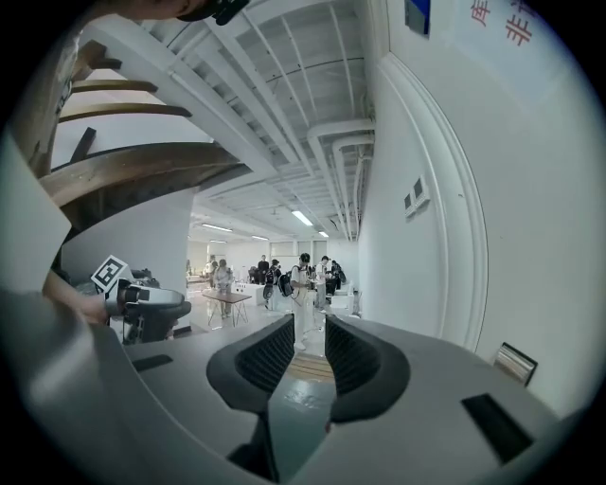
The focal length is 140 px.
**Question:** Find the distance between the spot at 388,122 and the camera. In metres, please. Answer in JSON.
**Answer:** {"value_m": 0.53}

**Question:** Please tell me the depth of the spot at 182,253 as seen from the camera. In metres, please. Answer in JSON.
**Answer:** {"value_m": 1.87}

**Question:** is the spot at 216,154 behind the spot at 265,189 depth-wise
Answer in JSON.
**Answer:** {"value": false}

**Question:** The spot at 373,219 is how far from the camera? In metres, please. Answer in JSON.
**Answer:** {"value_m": 1.54}

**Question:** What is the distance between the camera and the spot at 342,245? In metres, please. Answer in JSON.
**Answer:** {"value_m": 4.56}

